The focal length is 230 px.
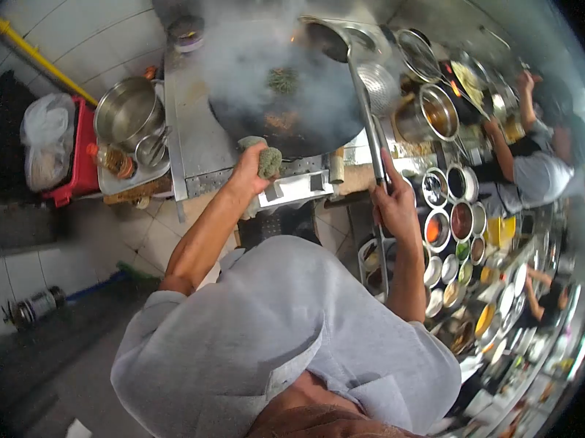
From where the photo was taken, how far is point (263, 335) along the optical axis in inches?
8.29

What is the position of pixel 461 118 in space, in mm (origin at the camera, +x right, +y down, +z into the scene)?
(971, -547, 907)

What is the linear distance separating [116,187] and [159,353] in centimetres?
73.5

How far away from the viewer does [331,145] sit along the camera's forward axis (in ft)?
1.683

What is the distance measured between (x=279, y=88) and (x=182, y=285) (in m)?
0.596

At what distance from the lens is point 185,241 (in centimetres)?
39.2

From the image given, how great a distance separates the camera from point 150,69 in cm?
85.4

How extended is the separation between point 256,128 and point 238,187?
24.5cm

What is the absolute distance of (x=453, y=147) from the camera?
85.2 centimetres

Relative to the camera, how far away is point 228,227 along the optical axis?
42.3 centimetres

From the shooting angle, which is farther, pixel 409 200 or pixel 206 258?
pixel 206 258

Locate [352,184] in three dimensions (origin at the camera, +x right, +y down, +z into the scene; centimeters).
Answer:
(21.0, -11.8, 75.7)

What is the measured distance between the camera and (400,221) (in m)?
0.342

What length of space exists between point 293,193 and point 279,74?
387 millimetres

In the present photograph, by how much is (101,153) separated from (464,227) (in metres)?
1.386

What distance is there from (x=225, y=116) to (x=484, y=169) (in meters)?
1.289

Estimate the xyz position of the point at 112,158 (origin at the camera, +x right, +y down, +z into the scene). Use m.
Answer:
(-0.550, -0.179, 0.505)

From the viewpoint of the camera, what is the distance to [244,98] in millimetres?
536

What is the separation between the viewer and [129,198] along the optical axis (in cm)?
67.6
